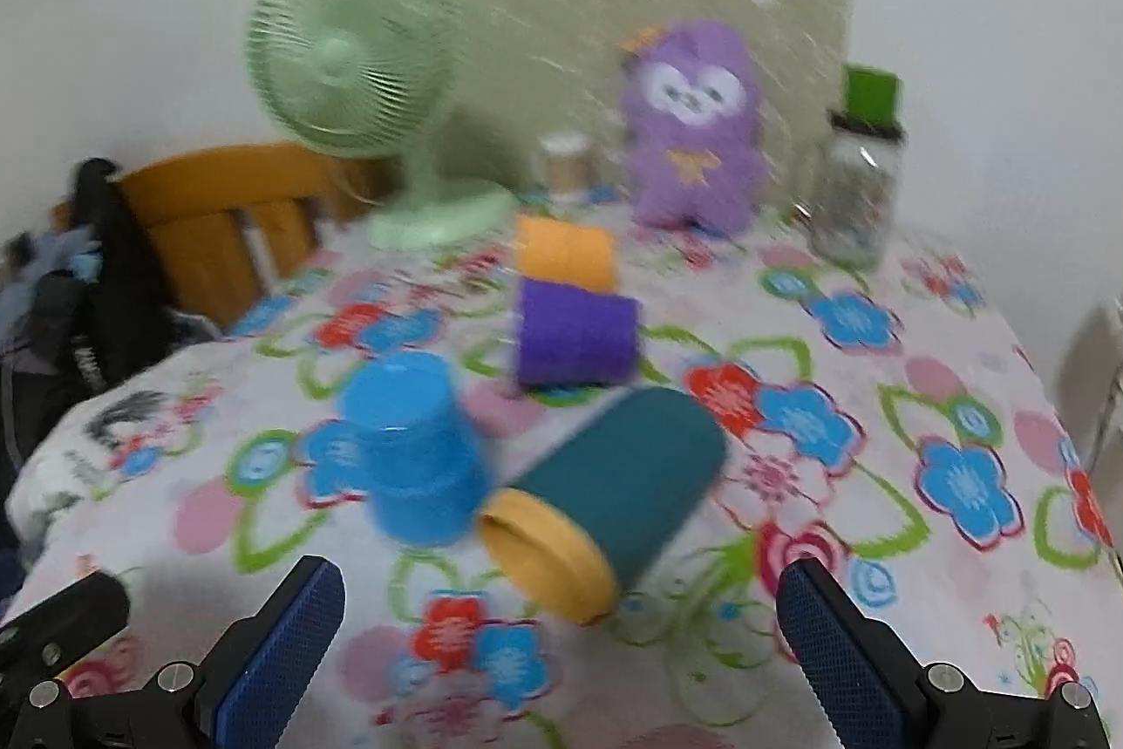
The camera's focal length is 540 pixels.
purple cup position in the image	(577,334)
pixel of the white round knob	not found
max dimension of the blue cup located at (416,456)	4 inches
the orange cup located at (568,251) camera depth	14 inches
